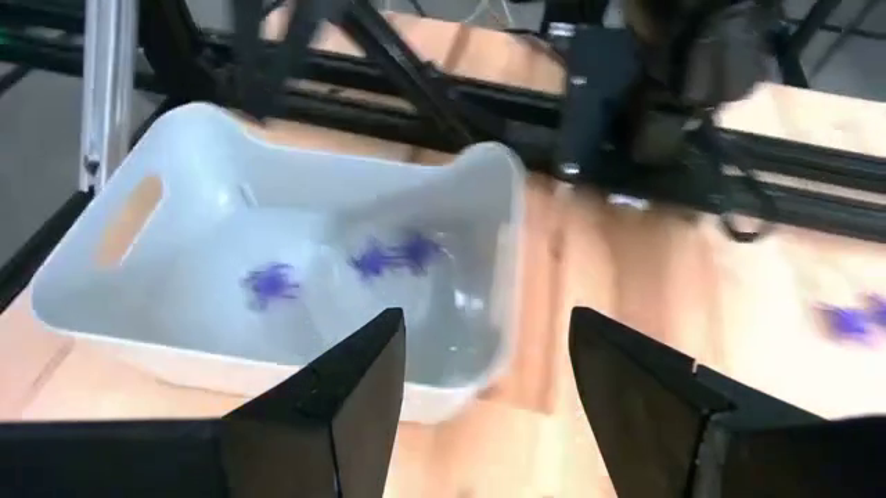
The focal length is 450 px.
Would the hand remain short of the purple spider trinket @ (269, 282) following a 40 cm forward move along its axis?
No.

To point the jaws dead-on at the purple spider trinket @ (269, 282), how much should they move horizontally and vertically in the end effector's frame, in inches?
It's 4.8 in left and 2.4 in down in the gripper's frame.

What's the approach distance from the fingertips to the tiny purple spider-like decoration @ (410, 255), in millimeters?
I'd say 174 mm.

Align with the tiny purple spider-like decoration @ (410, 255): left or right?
Looks like left.

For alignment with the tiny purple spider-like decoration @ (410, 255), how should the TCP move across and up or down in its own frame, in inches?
It's 1.5 in left and 2.0 in down.

